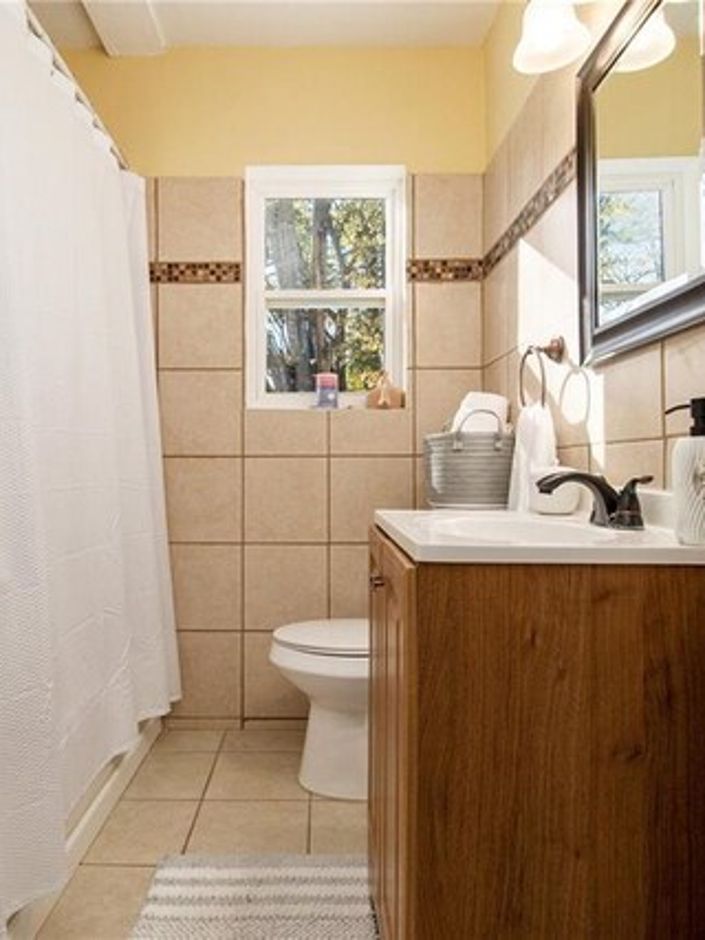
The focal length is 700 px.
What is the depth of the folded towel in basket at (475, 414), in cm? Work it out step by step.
Endpoints: (449, 423), (510, 423)
Actual size: about 17.6 cm
Apparent size = 510 - 449 = 61 px
Distance from the camera = focal length * actual size / apparent size = 700 * 17.6 / 61 = 202.0 cm
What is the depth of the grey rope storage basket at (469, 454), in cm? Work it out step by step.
Endpoints: (475, 408), (474, 508)
Actual size: about 27.5 cm
Apparent size = sqrt((475 - 474)^2 + (508 - 408)^2) = 100 px
Distance from the camera = focal length * actual size / apparent size = 700 * 27.5 / 100 = 192.5 cm
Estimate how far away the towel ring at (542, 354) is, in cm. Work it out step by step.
Endpoints: (553, 337), (521, 405)
Actual size: about 19.2 cm
Apparent size = sqrt((553 - 521)^2 + (405 - 337)^2) = 75 px
Distance from the camera = focal length * actual size / apparent size = 700 * 19.2 / 75 = 179.2 cm
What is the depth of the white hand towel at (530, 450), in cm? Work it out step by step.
Endpoints: (536, 401), (525, 512)
Actual size: about 27.2 cm
Apparent size = sqrt((536 - 525)^2 + (512 - 401)^2) = 112 px
Distance from the camera = focal length * actual size / apparent size = 700 * 27.2 / 112 = 170.0 cm
